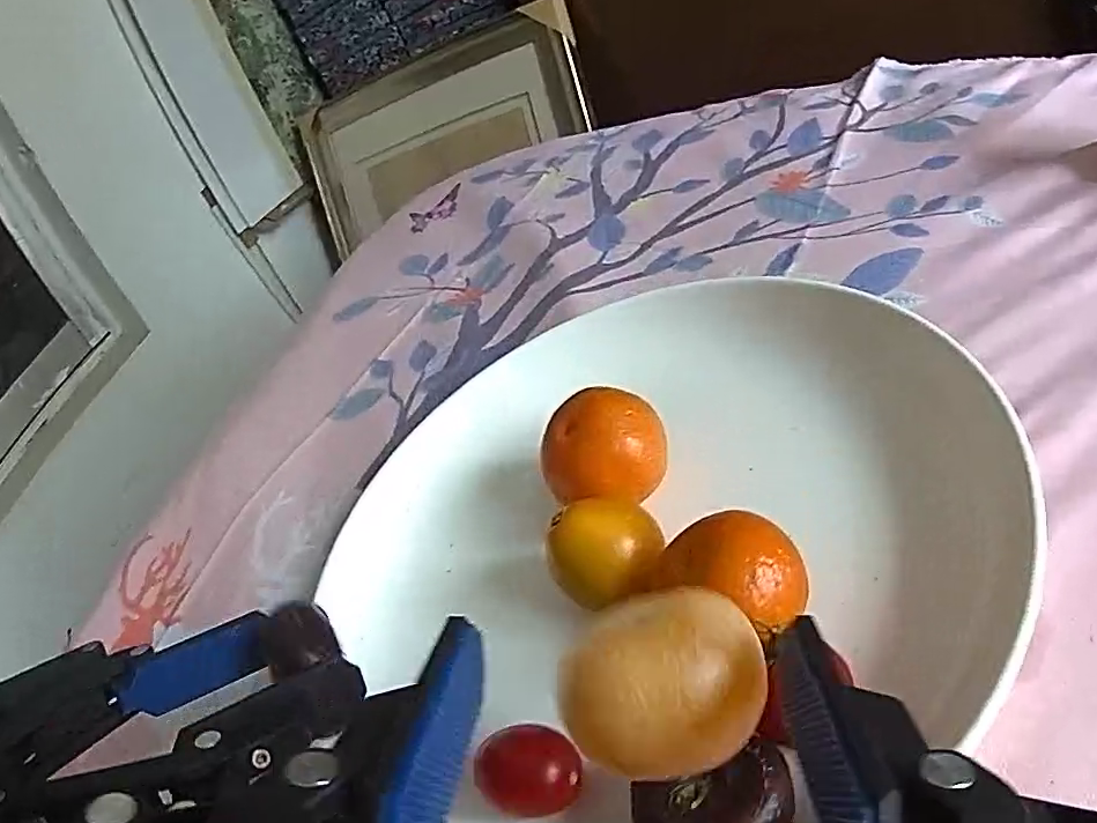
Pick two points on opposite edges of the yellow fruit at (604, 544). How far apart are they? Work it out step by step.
True size ≈ 3.6 cm
Opposite edges: (561, 587), (641, 508)
Apparent size = sqrt((641 - 561)^2 + (587 - 508)^2) = 112 px
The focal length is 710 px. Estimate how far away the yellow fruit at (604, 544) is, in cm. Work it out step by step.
Depth = focal length * true size / apparent size = 710 * 3.6 / 112 = 22.8 cm
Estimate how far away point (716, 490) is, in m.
0.262
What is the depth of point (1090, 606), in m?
0.180
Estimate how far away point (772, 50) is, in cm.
99.5
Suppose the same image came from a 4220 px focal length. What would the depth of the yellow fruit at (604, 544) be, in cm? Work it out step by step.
Depth = focal length * true size / apparent size = 4220 * 3.6 / 112 = 135.6 cm
